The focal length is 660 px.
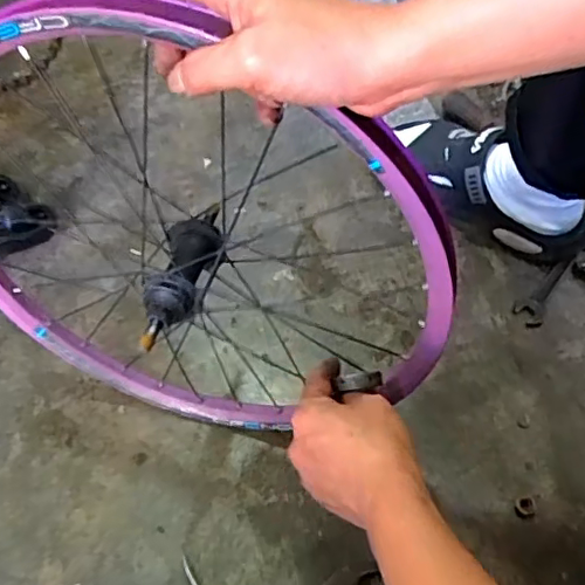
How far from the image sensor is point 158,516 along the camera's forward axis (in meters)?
0.622

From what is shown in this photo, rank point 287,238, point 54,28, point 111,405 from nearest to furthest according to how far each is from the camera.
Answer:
point 54,28 → point 111,405 → point 287,238

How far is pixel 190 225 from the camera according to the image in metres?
0.522

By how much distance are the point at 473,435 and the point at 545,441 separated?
72mm

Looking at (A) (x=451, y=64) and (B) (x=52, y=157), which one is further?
(B) (x=52, y=157)

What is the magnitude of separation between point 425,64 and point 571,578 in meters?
0.492

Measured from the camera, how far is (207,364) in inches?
27.43

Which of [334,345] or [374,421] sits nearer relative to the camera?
[374,421]

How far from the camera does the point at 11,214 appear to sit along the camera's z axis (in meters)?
0.760

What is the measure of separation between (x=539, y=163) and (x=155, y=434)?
17.68 inches

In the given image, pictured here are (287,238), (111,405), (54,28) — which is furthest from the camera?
(287,238)

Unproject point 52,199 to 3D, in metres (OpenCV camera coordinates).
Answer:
(-0.298, -0.115, 0.822)

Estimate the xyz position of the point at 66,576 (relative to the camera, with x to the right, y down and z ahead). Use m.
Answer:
(-0.208, 0.261, 0.595)

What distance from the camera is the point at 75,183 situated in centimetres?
83.8

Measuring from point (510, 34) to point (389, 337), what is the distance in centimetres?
45.5

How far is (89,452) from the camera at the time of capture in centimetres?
65.7

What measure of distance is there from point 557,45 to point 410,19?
69mm

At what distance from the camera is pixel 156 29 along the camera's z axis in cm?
35.5

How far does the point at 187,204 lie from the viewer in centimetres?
83.7

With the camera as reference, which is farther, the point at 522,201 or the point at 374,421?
the point at 522,201

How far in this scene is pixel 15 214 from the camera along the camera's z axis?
2.502ft

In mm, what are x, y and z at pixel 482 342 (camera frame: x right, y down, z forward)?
(209, 55, 717)

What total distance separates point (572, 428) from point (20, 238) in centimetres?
63.3
